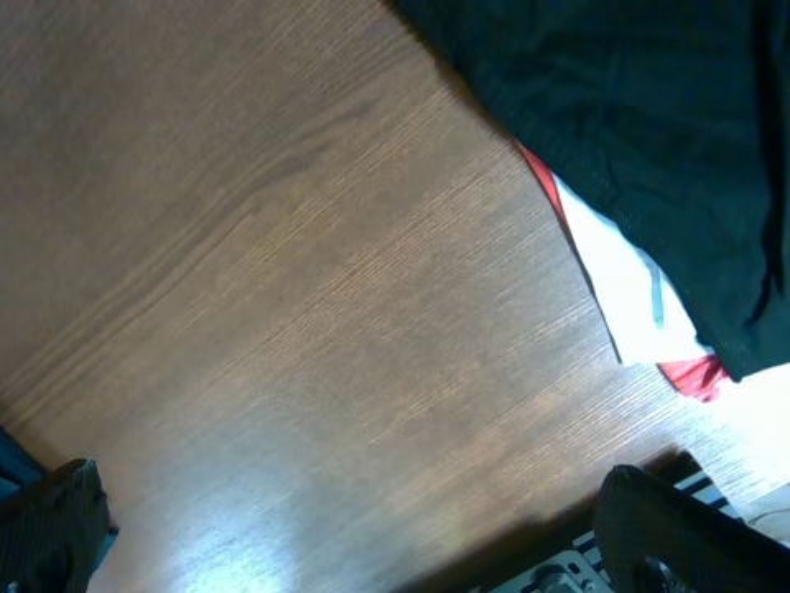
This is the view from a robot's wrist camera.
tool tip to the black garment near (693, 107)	11.9 inches
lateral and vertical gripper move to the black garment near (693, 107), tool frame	right by 7.3 inches / up by 1.7 inches
